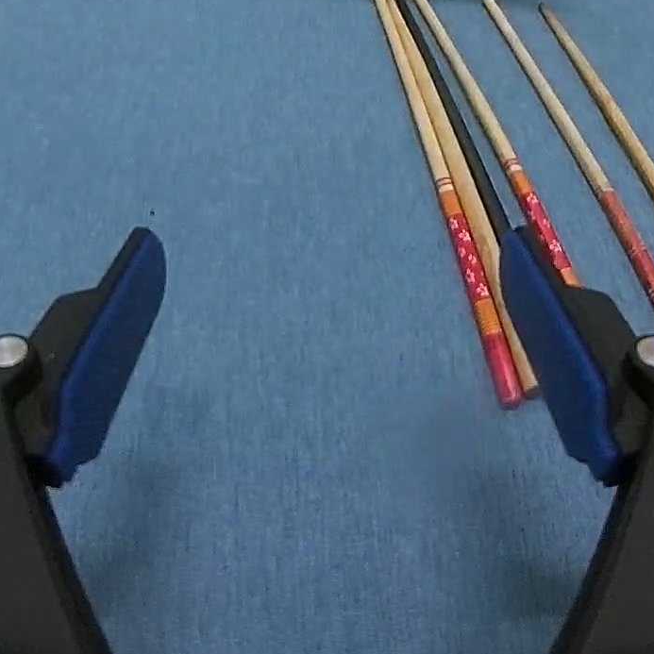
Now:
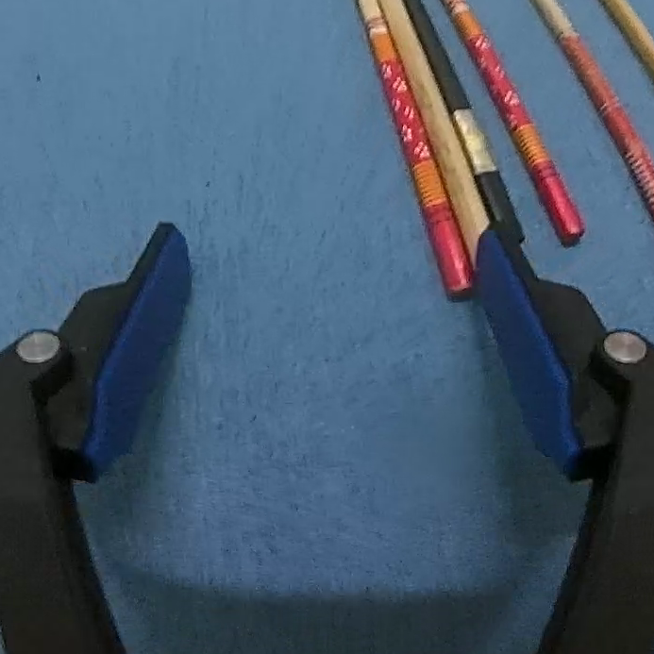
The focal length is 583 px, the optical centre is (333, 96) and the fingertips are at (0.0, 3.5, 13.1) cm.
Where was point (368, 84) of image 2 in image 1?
[437, 233]
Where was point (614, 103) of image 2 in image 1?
[641, 246]
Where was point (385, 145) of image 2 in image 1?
[450, 283]
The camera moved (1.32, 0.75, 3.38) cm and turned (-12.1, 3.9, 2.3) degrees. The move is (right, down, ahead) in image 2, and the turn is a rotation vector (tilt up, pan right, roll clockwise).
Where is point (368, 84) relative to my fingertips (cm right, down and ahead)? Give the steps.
Same point in image 1: (437, 233)
Lens distortion: too large to triangulate
Estimated depth ≈ 16.7 cm
Right of the camera = (x − centre x) × depth / focal length = (368 − 333) × 16.7 / 583 = 1.0 cm
Down from the camera = (y − centre y) × depth / focal length = (84 − 96) × 16.7 / 583 = -0.3 cm
From the fingertips = (right, down, depth) − fingertips = (1.0, -0.3, 16.7) − (0.0, 3.5, 13.1) = (1.0, -3.8, 3.6) cm
Between the fingers? no
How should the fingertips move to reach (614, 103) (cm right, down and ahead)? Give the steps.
Same point in image 1: (641, 246)
Lens distortion: too large to triangulate
Estimated depth ≈ 16.1 cm
Right of the camera ≈ 8.5 cm
Down from the camera ≈ 0.2 cm
From the fingertips = (right, down, depth) − fingertips = (8.5, 0.2, 16.1) − (0.0, 3.5, 13.1) = (8.5, -3.3, 3.0) cm
Between the fingers? no
